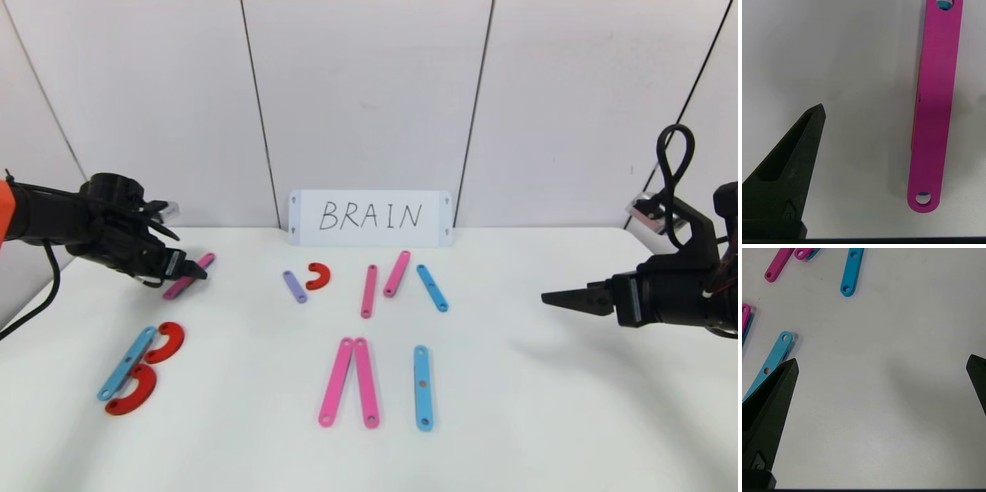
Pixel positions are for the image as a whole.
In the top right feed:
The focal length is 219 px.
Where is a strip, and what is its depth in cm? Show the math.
Pixel: (933, 112)
Endpoints: (915, 103), (951, 107)
Apparent size = √((951 - 915)² + (107 - 103)²) = 36 px
Real size ≈ 2.0 cm
Depth = focal length · real size / apparent size = 219 · 2.0 / 36 = 12.2 cm
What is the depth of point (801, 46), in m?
0.14
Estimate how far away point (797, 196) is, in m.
0.08
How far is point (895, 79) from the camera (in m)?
0.14
